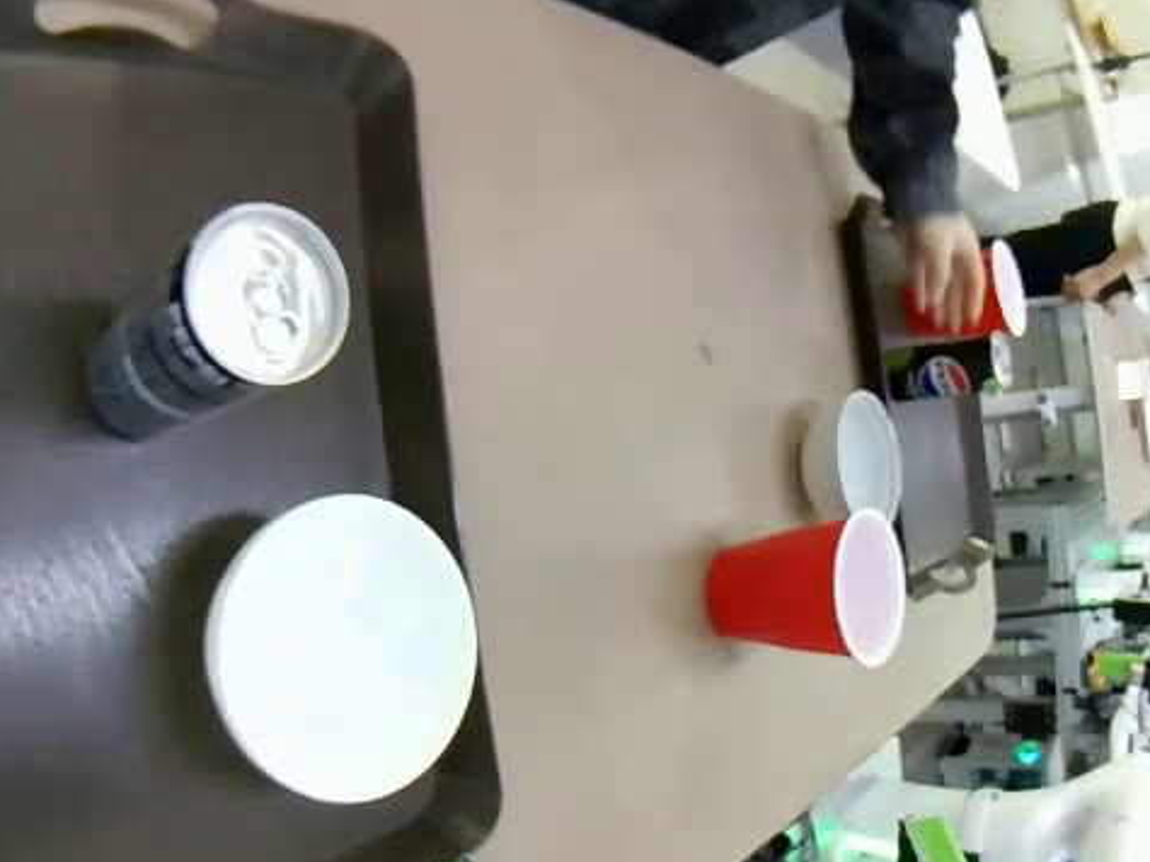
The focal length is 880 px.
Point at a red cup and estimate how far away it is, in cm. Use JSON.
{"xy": [824, 587], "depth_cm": 52.4}
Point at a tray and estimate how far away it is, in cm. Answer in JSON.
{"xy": [76, 812], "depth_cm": 27.9}
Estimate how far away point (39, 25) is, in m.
0.251
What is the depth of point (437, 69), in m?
0.434
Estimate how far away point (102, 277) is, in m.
0.293
